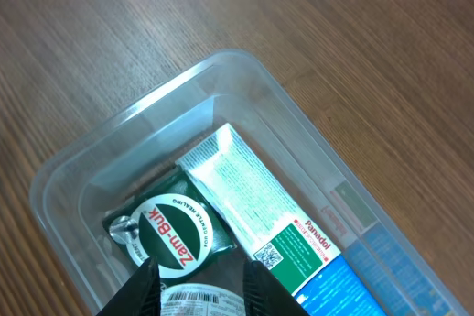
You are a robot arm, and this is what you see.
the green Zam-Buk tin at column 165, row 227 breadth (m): 0.060
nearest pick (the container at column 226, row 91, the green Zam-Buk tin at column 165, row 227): green Zam-Buk tin
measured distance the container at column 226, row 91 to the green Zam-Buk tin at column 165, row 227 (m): 0.133
